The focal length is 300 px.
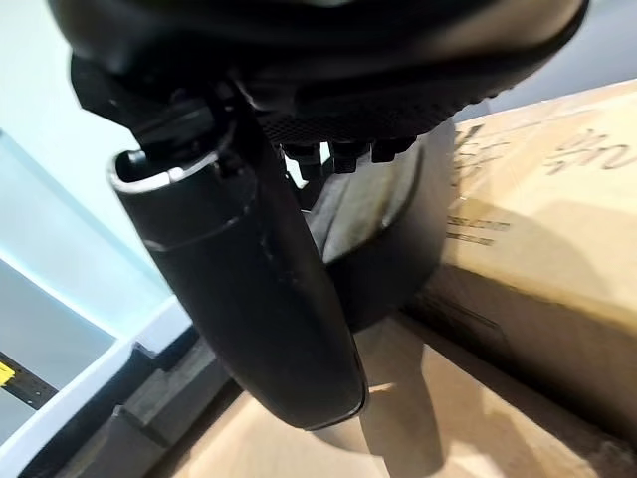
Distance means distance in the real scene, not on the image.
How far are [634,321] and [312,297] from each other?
0.267 ft

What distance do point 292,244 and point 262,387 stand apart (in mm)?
40

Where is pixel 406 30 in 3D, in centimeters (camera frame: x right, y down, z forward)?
(1.3, -3.2, 4.5)

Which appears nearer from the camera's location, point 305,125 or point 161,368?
point 305,125

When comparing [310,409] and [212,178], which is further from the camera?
[310,409]

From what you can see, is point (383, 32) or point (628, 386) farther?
point (628, 386)

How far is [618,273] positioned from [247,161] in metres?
0.105

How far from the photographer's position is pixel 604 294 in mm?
83

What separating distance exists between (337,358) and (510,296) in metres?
0.072

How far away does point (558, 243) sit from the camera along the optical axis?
10.4 centimetres

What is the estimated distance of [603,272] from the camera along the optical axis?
0.087 m

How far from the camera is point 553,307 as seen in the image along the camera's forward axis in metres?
0.093

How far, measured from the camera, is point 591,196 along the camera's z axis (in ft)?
0.362

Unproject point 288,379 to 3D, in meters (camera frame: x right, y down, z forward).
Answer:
(-0.008, 0.034, 0.076)

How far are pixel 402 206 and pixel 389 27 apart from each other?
0.255 ft

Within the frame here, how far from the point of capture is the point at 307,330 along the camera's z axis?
7.0 centimetres

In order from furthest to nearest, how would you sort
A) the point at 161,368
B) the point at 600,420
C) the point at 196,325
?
the point at 161,368, the point at 600,420, the point at 196,325

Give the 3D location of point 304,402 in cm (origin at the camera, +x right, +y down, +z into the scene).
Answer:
(-0.4, 4.2, 8.0)

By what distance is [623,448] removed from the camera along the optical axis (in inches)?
3.73

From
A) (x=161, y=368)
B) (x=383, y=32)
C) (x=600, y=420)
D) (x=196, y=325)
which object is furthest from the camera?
(x=161, y=368)

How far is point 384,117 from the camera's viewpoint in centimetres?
6.5

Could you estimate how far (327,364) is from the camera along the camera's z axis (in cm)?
7.6

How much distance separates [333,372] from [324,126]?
0.200 ft
